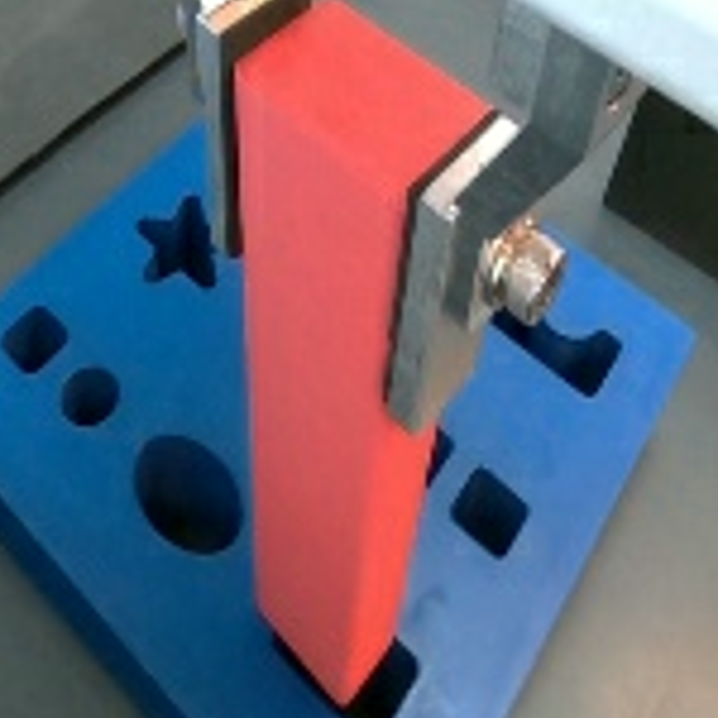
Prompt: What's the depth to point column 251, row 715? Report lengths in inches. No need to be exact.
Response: About 9 inches

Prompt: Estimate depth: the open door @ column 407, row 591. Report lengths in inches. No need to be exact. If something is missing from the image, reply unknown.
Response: unknown

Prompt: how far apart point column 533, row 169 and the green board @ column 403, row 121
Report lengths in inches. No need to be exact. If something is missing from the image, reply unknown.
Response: unknown

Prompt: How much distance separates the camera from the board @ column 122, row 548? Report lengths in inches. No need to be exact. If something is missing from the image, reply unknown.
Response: About 10 inches

